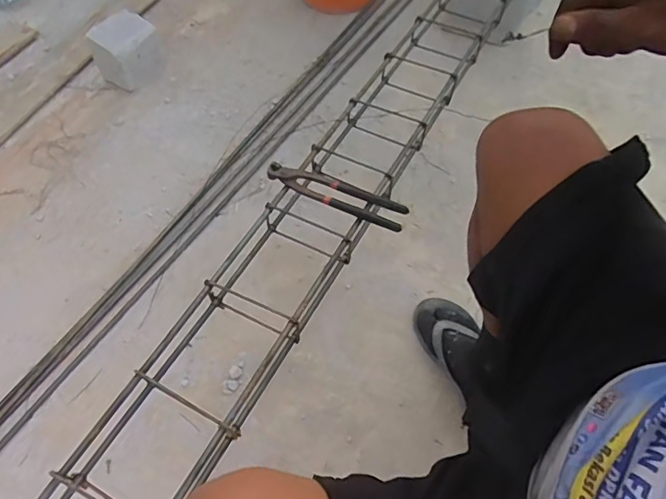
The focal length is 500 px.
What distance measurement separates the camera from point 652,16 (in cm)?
32.7

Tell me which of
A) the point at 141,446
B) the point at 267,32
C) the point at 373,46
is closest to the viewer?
the point at 141,446

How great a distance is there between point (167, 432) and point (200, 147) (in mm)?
645

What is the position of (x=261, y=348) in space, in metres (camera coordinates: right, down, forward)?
(-0.123, 0.171, 0.872)

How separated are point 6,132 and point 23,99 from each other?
104 millimetres

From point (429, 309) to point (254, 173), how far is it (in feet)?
1.61

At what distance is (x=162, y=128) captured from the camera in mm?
1211

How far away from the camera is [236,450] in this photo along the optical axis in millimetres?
797

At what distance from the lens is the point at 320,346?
0.88 m

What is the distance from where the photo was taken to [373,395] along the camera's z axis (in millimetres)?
839

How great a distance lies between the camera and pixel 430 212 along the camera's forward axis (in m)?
1.03

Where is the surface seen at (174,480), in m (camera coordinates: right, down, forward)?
(-0.250, 0.364, 0.793)

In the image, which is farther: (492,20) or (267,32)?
(267,32)

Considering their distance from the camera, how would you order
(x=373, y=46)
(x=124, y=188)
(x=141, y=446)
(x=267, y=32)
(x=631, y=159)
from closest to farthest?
(x=631, y=159) → (x=141, y=446) → (x=124, y=188) → (x=373, y=46) → (x=267, y=32)

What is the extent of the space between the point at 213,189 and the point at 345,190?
1.324 ft

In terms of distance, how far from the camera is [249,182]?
1103 mm

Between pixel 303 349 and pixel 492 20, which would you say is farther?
pixel 492 20

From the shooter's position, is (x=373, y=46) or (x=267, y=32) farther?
(x=267, y=32)

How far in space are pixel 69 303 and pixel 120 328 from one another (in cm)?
11.3

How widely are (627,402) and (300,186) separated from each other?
21.68 inches

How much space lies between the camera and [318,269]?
0.97 metres

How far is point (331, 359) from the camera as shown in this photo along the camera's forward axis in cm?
87.0

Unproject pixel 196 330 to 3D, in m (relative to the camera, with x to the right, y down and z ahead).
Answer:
(-0.241, 0.143, 0.890)
